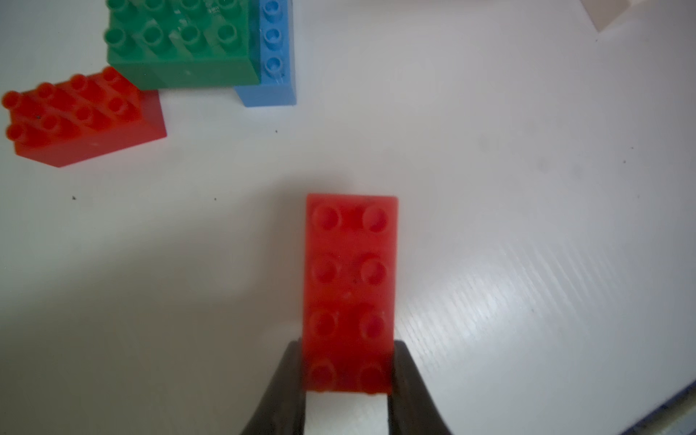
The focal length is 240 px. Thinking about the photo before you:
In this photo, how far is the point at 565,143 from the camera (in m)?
0.151

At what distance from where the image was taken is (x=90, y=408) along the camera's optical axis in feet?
0.414

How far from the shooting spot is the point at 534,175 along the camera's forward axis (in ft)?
0.485

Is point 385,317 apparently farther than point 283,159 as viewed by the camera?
No

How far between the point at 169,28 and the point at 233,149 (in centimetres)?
5.7

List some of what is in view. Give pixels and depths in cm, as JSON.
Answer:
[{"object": "red lego brick", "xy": [349, 279], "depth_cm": 8.6}]

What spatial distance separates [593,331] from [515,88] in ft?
0.468

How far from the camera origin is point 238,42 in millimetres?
112

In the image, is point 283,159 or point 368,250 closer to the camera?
point 368,250

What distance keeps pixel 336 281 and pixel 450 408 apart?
0.106 m

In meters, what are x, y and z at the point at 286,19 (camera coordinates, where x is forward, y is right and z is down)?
(0.133, -0.033, -0.101)

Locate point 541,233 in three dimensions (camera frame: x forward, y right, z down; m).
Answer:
(0.144, 0.115, 0.009)

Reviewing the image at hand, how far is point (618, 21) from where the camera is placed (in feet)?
0.519

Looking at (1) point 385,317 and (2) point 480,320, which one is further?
(2) point 480,320

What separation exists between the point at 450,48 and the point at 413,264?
0.131m

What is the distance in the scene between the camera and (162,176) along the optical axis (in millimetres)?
141

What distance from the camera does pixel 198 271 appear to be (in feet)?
0.444

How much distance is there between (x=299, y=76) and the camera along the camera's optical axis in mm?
151
